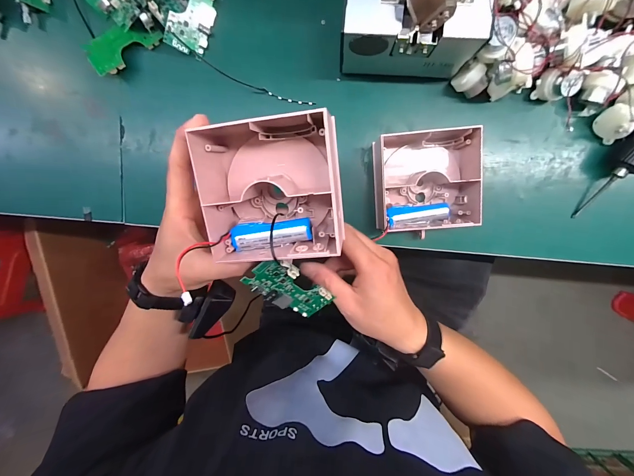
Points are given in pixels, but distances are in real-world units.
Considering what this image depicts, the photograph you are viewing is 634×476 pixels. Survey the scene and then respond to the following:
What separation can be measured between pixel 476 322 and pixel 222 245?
120.1 centimetres

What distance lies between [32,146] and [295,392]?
84.3 centimetres

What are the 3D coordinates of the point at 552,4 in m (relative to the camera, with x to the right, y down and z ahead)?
(0.209, -0.206, 0.239)

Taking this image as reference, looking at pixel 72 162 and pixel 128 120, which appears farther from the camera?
pixel 72 162

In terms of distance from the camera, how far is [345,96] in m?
0.316

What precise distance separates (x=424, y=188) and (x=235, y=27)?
286mm

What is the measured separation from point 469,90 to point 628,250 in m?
0.547

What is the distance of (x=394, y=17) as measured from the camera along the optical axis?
8.96 inches

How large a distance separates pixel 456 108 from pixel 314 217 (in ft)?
0.737

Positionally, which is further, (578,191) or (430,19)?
(578,191)

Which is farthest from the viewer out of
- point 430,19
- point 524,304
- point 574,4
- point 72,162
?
point 524,304

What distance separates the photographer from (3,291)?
0.985 metres

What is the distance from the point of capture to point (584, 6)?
9.32 inches

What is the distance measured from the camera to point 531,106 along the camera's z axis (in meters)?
0.302

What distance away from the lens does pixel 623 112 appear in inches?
10.52

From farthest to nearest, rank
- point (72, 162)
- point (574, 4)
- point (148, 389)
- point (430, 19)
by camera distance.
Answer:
point (72, 162) > point (148, 389) > point (574, 4) > point (430, 19)

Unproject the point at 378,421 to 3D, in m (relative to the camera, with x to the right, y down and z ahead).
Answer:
(0.058, 0.172, 0.254)

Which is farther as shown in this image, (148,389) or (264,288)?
(148,389)

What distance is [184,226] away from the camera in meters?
0.228

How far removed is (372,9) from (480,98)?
16.1 cm

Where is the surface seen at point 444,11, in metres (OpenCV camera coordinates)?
(0.103, -0.181, 0.216)

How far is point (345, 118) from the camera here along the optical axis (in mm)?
320

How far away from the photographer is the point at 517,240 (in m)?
0.335
